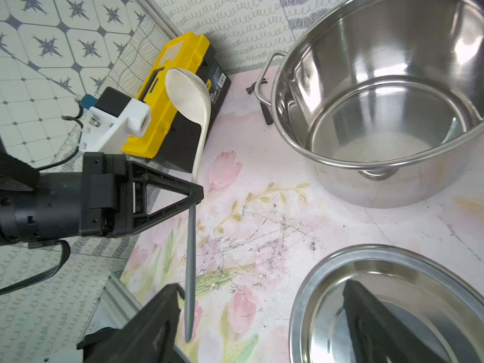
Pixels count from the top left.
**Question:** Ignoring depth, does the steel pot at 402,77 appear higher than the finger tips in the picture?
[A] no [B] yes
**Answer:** [B]

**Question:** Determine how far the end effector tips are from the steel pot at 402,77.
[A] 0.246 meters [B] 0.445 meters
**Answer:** [B]

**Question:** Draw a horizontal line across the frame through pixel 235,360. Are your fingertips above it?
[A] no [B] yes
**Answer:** [B]

